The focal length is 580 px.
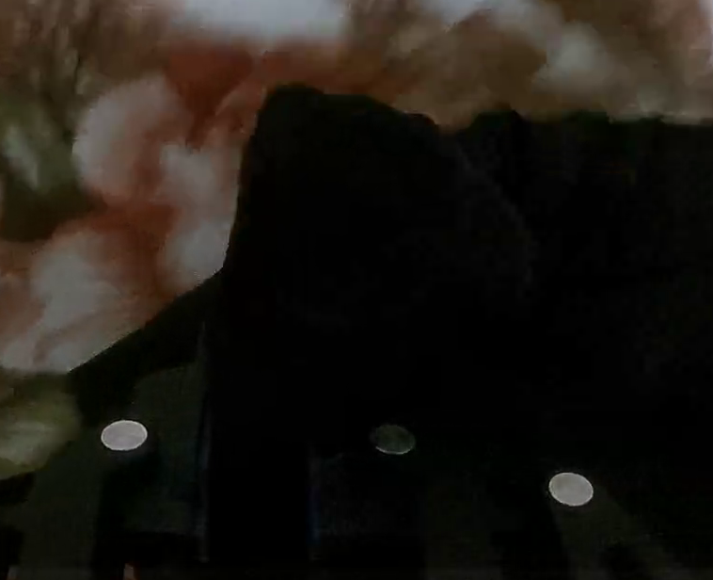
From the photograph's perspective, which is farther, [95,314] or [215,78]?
[215,78]

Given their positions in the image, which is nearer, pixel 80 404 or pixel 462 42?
pixel 80 404

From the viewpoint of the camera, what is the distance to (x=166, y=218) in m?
0.185

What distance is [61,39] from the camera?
6.96 inches

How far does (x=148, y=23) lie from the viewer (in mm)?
191

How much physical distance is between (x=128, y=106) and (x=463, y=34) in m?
0.152

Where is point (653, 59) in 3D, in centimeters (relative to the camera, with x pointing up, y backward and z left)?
(12.8, -30.1, -18.7)

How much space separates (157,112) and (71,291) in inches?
2.76

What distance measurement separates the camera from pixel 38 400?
0.164 meters

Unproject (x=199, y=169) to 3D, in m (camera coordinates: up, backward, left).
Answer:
(0.041, -0.192, 0.054)

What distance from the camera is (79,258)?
172 mm

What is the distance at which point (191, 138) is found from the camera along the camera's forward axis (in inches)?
7.56

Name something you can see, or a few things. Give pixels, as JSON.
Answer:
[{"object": "large black cloth garment", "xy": [574, 302]}]

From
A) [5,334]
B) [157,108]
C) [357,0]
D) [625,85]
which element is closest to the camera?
[5,334]

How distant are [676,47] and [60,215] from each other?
0.367 meters

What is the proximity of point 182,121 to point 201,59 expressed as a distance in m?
0.027

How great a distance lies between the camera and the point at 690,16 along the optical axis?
0.330 meters

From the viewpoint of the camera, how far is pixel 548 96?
0.259 metres
